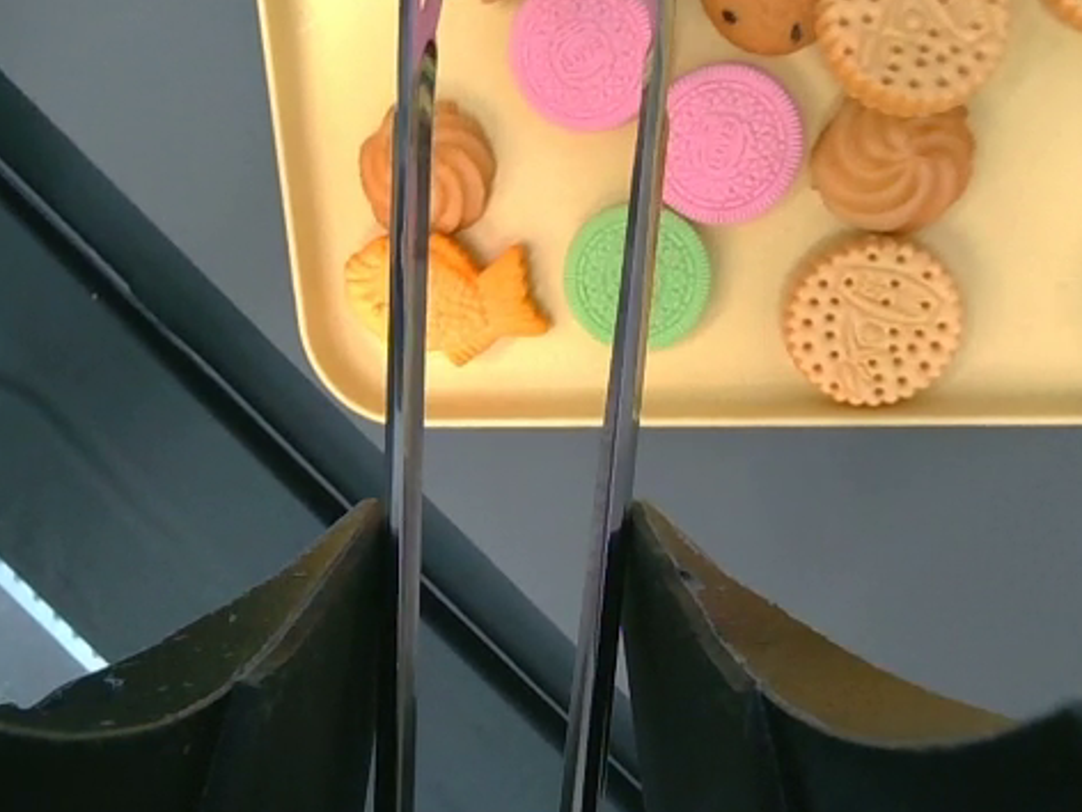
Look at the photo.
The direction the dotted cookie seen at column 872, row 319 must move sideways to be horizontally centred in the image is left.
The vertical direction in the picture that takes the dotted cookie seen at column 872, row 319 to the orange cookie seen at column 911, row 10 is up.
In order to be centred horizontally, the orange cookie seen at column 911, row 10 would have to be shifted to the left.
